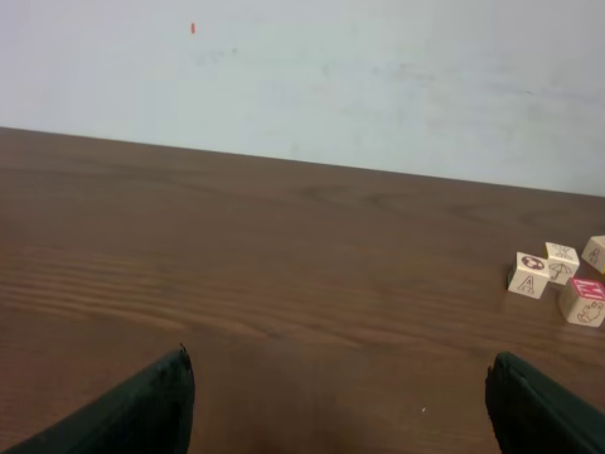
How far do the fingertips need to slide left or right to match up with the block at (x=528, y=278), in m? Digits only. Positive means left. -0.176
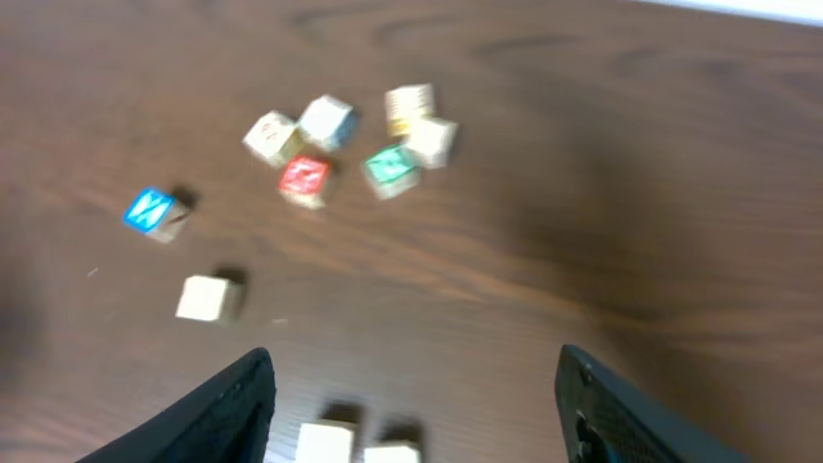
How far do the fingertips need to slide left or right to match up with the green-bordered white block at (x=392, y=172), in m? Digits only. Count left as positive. +0.014
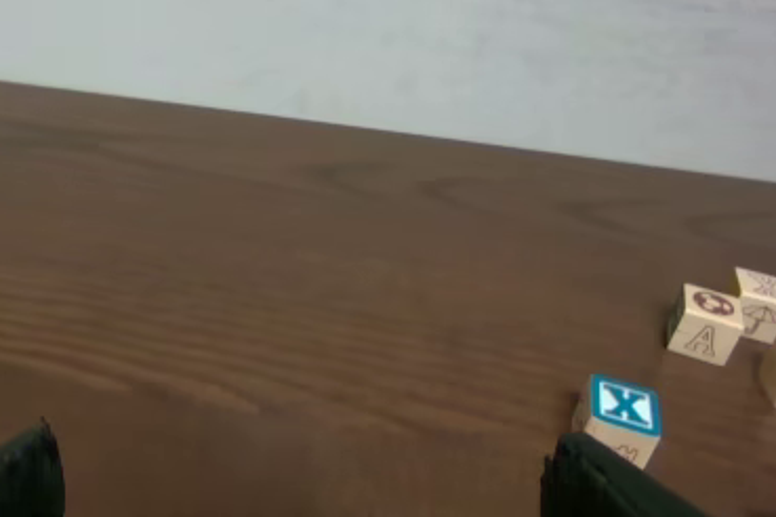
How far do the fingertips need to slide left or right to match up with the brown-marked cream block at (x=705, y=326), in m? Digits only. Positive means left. -0.217
